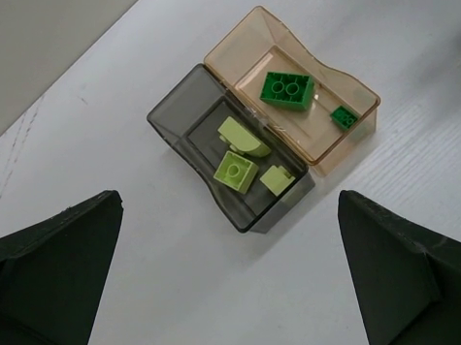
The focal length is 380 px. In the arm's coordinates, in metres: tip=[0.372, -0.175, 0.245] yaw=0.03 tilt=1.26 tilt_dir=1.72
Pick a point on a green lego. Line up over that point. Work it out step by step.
Green lego: pixel (284, 91)
Going straight down, the gripper lands at: (320, 254)
Offset right in the picture ≈ -0.020 m
Offset up in the picture ≈ 0.161 m
Picture right, in the arm's axes = (cos(yaw), sin(yaw)) = (cos(0.03), sin(0.03)) = (1.000, 0.030)
Picture up, in the arm's axes = (-sin(yaw), cos(yaw)) = (-0.030, 1.000)
Move = offset right × picture right + offset up × picture up = -0.020 × (1.000, 0.030) + 0.161 × (-0.030, 1.000) = (-0.025, 0.160) m
Goal = tip + move = (0.372, -0.175) + (-0.025, 0.160) = (0.347, -0.015) m
Length of the move = √((-0.025)² + 0.160²) = 0.162 m
Lined up before the move (within 0.02 m)? 0.162 ≥ 0.02, so no
